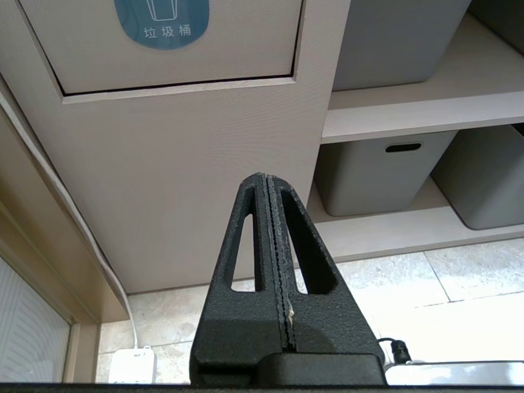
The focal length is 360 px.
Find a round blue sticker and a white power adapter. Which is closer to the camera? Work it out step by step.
Round blue sticker: at (162, 24), depth ≈ 40.2 cm
White power adapter: at (127, 365), depth ≈ 78.5 cm
Compare the depths: 40.2 < 78.5
Answer: round blue sticker
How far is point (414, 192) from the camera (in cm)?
90.5
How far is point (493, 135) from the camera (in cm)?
80.3
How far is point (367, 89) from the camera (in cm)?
62.9
